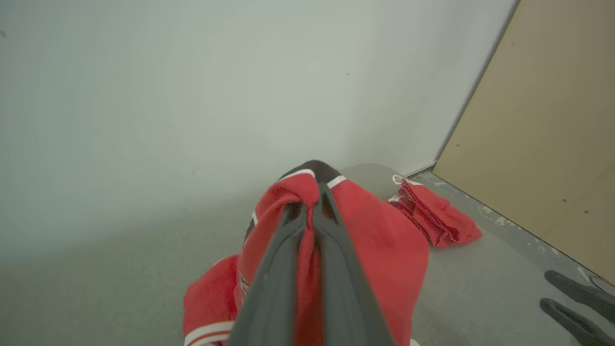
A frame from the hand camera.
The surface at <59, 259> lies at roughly 10.0 inches from the camera.
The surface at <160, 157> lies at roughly 16.9 inches from the camera.
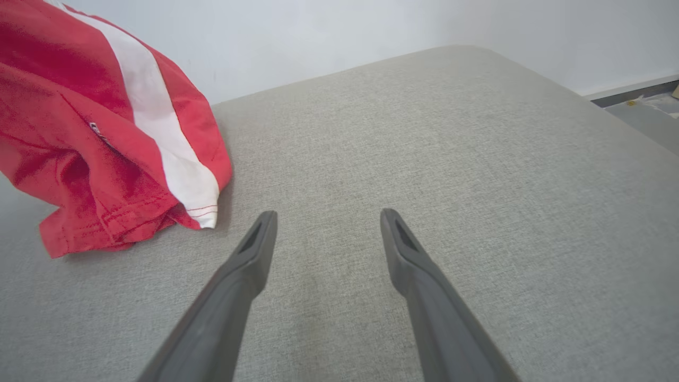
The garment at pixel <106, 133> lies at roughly 6.8 inches from the camera.
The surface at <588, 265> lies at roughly 5.8 inches from the camera.
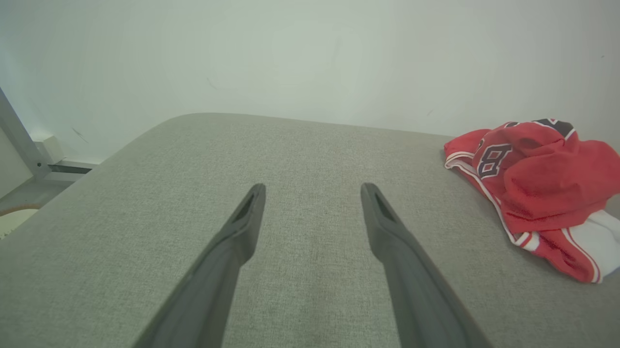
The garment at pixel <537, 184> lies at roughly 9.1 inches from the camera.
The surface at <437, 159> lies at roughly 14.5 inches from the camera.
